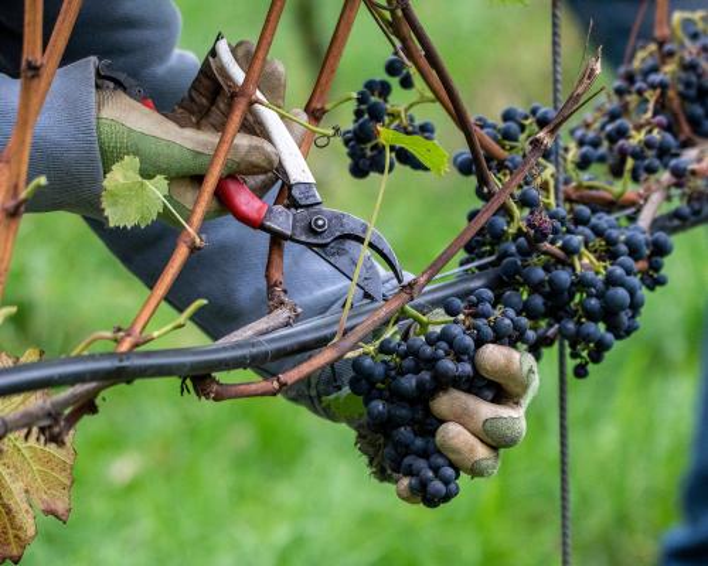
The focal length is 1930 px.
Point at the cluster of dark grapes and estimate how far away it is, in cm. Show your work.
Pixel: (426, 377)
Endpoints: (387, 473), (486, 289)
Size in pixels = sqrt((486 - 387)^2 + (473 - 289)^2) = 209 px
True size: about 13.9 cm
Distance from the camera = focal length * true size / size in pixels = 1930 * 13.9 / 209 = 128.4 cm
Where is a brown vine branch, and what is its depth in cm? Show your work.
Pixel: (436, 262)
Endpoints: (224, 398), (598, 72)
Size in pixels = sqrt((598 - 224)^2 + (398 - 72)^2) = 496 px
True size: about 32.2 cm
Distance from the camera = focal length * true size / size in pixels = 1930 * 32.2 / 496 = 125.3 cm
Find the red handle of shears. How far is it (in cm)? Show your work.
Pixel: (234, 194)
Endpoints: (143, 98), (261, 222)
Size in pixels = sqrt((261 - 143)^2 + (222 - 98)^2) = 171 px
True size: about 11.4 cm
Distance from the camera = focal length * true size / size in pixels = 1930 * 11.4 / 171 = 128.7 cm
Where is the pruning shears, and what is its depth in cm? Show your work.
Pixel: (303, 197)
Endpoints: (210, 55), (377, 299)
Size in pixels = sqrt((377 - 210)^2 + (299 - 55)^2) = 296 px
True size: about 19.8 cm
Distance from the camera = focal length * true size / size in pixels = 1930 * 19.8 / 296 = 129.1 cm
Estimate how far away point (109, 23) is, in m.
1.52
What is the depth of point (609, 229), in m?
1.46
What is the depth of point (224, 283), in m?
1.53
